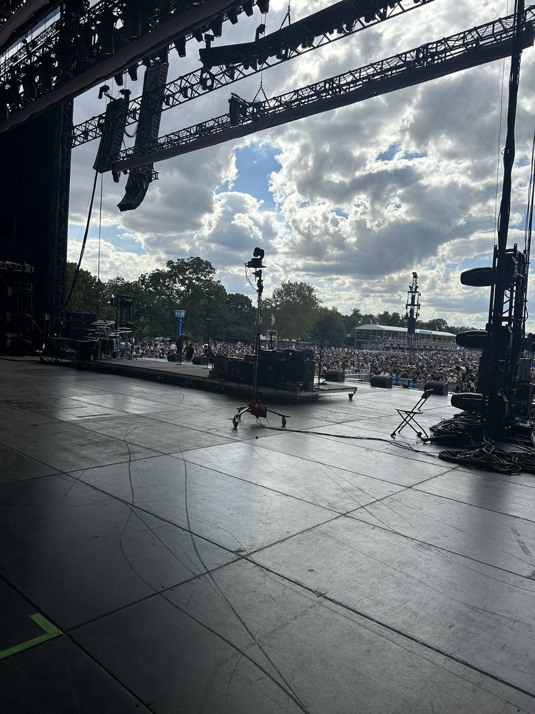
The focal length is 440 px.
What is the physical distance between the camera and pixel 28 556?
3.57m

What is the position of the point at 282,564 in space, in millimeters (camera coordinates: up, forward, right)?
(-1694, 3625, 124)

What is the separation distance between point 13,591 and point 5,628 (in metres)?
0.44

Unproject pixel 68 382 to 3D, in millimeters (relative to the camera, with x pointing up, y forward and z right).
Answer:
(-894, 15328, -6874)

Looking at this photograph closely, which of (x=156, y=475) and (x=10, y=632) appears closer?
(x=10, y=632)

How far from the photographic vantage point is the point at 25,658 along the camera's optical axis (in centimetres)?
244

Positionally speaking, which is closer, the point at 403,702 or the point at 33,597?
the point at 403,702

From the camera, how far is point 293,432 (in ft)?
29.7

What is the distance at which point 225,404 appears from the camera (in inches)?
484

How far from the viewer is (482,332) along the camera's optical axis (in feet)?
31.9

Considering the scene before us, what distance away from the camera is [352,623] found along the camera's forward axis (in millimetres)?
2906

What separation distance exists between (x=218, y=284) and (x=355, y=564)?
58.8m

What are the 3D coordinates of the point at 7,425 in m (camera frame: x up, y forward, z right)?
(-1.30, 8.49, -4.98)

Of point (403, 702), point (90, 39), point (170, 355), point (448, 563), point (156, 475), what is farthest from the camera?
point (170, 355)

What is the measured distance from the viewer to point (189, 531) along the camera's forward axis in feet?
13.7

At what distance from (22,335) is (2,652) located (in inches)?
1031

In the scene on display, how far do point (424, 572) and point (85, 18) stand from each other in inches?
666

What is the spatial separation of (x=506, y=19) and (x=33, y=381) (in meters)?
18.1

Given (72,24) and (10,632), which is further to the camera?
(72,24)

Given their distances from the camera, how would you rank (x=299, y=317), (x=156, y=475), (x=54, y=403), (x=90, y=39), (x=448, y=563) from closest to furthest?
(x=448, y=563) < (x=156, y=475) < (x=54, y=403) < (x=90, y=39) < (x=299, y=317)

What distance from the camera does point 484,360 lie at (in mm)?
9234

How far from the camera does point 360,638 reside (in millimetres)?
2750

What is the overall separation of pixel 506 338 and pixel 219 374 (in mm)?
8814
